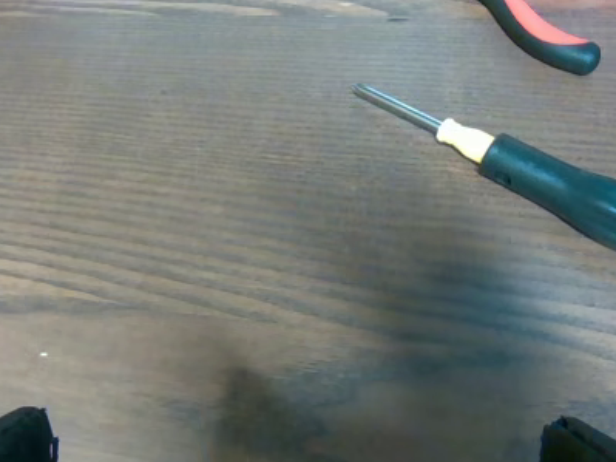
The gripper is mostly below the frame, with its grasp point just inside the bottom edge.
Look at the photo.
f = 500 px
From the fingertips, the distance to the dark-handled screwdriver at (602, 206) comes to 15.1 cm.
